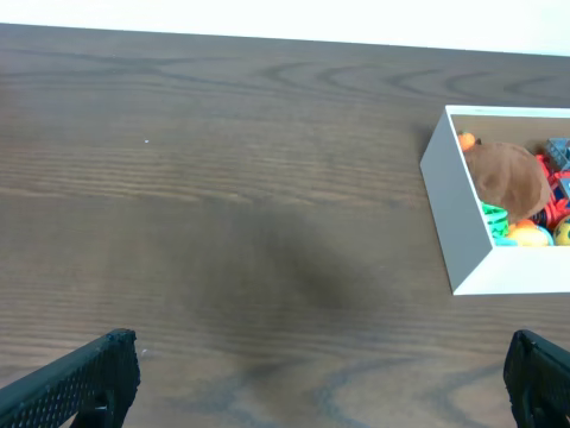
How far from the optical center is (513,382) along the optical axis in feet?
0.300

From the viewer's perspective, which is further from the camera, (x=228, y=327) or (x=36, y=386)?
(x=228, y=327)

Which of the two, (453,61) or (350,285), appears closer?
(350,285)

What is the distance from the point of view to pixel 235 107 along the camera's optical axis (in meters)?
0.560

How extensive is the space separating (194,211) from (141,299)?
11.4 cm

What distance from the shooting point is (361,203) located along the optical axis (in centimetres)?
46.8

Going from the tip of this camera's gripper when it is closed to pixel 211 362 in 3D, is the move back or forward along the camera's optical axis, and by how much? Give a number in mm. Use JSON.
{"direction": "forward", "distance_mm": 270}

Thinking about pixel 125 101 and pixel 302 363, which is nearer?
pixel 302 363

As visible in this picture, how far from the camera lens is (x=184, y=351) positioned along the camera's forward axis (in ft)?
1.217

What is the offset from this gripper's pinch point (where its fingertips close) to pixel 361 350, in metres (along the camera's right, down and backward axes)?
(0.068, 0.098, -0.275)

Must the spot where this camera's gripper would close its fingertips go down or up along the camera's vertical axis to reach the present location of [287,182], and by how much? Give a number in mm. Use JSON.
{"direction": "up", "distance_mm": 73}

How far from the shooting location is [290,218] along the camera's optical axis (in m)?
0.455

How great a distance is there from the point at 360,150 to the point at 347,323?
0.240 metres

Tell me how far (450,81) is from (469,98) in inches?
1.76

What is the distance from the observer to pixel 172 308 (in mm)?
394

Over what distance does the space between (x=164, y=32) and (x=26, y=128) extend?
0.269m

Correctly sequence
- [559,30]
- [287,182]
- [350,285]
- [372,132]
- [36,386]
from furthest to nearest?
[559,30]
[372,132]
[287,182]
[350,285]
[36,386]

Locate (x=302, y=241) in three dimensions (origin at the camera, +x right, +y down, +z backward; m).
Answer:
(0.020, 0.031, -0.438)

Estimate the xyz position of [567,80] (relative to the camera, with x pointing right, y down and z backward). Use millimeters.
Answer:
(479, -228, -613)

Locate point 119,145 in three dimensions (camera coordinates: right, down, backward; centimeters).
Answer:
(-21.3, -8.9, -51.7)

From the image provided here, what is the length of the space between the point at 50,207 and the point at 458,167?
455mm

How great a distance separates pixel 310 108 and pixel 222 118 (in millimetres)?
126

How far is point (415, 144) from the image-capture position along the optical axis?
525 mm

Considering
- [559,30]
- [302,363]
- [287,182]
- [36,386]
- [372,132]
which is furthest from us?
[559,30]

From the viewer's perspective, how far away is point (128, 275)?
0.415 m

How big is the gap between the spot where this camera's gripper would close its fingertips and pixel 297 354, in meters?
0.291

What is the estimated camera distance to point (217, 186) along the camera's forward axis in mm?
481
